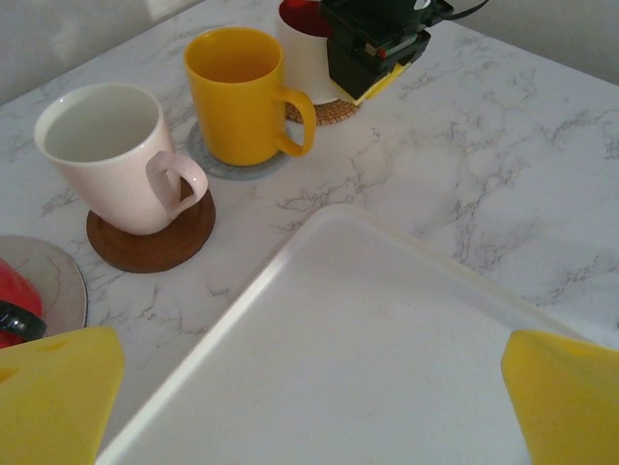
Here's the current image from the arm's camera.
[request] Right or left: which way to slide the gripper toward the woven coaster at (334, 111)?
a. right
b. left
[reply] a.
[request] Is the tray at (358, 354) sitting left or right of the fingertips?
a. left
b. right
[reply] b.
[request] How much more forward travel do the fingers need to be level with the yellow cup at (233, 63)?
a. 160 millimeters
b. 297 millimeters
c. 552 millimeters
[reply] b.
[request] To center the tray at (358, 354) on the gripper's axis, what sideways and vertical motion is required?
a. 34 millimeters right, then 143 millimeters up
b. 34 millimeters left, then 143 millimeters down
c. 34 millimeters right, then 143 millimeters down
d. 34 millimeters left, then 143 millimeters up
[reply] c.
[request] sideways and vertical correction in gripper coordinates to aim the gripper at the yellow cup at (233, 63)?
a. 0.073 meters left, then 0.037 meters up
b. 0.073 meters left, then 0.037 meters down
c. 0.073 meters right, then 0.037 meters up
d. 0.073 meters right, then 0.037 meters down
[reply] a.
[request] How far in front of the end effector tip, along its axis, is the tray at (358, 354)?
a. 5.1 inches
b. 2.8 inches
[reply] a.
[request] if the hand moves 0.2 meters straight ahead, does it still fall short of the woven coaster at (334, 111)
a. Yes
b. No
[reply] a.
